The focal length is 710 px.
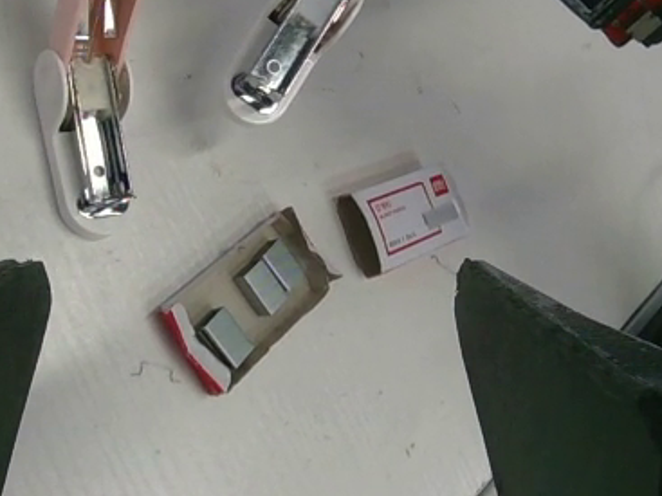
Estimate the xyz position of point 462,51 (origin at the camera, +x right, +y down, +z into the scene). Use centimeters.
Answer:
(7.6, -11.5, 41.5)

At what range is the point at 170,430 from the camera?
0.252 meters

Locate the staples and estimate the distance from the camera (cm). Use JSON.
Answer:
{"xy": [276, 276], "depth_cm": 28.6}

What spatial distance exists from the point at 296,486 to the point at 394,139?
0.172 metres

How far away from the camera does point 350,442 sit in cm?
30.6

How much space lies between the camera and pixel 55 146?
0.763 ft

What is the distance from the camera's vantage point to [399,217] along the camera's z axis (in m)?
0.329

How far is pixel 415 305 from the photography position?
0.347 meters

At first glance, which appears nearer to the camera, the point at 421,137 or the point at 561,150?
the point at 421,137

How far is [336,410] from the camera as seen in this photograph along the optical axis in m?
0.304

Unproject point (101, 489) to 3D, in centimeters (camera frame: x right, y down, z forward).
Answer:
(-7.6, 8.0, 23.2)

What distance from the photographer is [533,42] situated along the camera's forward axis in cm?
46.8

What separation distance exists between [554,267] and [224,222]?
0.228 metres

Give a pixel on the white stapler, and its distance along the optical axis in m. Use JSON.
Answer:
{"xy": [291, 40], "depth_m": 0.251}

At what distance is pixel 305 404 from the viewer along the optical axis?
0.293 m

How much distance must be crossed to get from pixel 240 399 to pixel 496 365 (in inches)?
6.39

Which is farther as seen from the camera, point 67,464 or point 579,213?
point 579,213

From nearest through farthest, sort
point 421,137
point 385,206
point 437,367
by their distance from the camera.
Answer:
point 385,206 < point 437,367 < point 421,137

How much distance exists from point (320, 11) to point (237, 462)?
169 mm
